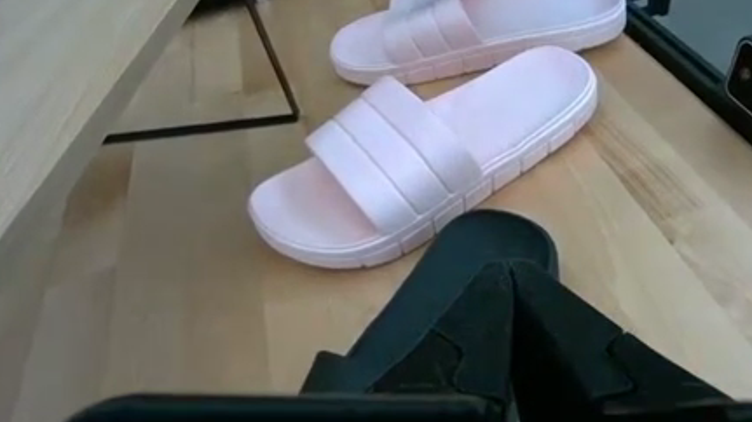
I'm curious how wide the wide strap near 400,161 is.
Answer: In reality, the wide strap near 400,161 is 6.9 centimetres wide.
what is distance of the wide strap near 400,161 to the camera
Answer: The depth of the wide strap near 400,161 is 33.3 centimetres.
